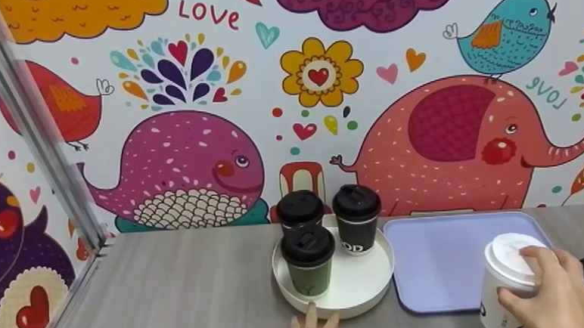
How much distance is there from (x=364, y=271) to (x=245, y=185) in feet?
0.98

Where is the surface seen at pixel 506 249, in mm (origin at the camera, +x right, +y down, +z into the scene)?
(272, 108, 492)

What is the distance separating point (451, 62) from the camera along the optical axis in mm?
662

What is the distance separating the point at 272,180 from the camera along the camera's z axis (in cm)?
81.7

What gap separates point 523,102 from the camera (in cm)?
69.9

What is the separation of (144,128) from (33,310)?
389mm

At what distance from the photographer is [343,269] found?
2.390ft

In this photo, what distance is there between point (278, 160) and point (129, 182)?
32.1 cm

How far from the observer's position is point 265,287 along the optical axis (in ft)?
2.41

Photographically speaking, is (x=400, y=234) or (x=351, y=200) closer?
(x=351, y=200)

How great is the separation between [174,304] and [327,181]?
0.37 meters

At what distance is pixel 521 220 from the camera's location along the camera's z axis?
0.79 metres

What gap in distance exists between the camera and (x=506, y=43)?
2.104ft

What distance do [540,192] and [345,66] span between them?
0.50 metres

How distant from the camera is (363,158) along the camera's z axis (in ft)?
2.56

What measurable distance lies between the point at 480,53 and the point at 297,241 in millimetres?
437

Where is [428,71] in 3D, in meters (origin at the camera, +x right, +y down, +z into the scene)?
(0.237, -0.160, 0.676)

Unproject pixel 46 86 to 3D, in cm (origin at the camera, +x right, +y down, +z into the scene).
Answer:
(-44.0, -13.9, 72.1)

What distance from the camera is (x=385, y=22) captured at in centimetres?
63.1
